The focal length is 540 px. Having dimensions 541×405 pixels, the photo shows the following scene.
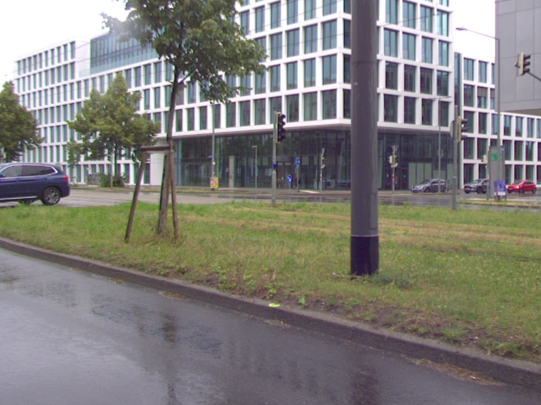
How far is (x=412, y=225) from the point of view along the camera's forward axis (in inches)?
582

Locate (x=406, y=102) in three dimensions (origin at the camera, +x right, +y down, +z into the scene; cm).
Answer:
(1470, -1045, 5587)

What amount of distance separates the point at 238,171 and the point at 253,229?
5312 cm

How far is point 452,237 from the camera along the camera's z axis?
1157cm

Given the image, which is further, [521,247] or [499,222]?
[499,222]

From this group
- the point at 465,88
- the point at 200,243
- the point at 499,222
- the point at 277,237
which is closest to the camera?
the point at 200,243

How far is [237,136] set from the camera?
63.2 m

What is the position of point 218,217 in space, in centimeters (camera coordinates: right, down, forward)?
(-161, 47, 1805)

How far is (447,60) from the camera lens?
193 feet

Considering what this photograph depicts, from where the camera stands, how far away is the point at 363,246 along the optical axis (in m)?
9.89

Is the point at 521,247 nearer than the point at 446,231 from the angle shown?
Yes

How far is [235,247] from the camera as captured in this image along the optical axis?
980 centimetres

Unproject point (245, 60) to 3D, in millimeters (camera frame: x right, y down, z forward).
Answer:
(-387, -2236, 8682)

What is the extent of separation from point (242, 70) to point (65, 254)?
408cm

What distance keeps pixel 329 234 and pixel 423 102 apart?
158ft

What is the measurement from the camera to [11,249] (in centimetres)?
1059

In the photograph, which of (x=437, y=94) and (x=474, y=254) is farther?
(x=437, y=94)

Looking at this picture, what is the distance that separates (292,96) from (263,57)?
4830 cm

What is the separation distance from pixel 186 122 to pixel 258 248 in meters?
63.3

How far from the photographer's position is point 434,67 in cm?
5751

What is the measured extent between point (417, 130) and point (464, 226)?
1757 inches

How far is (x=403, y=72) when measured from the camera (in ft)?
182

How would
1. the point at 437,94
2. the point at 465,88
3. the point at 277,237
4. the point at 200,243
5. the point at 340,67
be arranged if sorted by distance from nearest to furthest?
1. the point at 200,243
2. the point at 277,237
3. the point at 340,67
4. the point at 437,94
5. the point at 465,88
